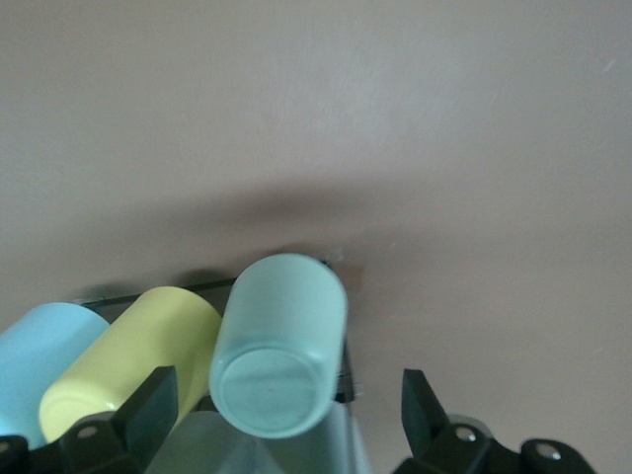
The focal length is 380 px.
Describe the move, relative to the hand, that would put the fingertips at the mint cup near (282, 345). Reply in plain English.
0.5 cm to the left, 1.3 cm up and 0.3 cm forward to get there.
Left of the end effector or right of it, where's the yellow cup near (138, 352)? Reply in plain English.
That's left.
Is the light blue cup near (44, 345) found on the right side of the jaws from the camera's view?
No.
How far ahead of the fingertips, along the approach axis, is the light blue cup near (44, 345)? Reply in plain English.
5.6 cm or so.
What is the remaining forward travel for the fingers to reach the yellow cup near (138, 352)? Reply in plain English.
3.6 cm or so.
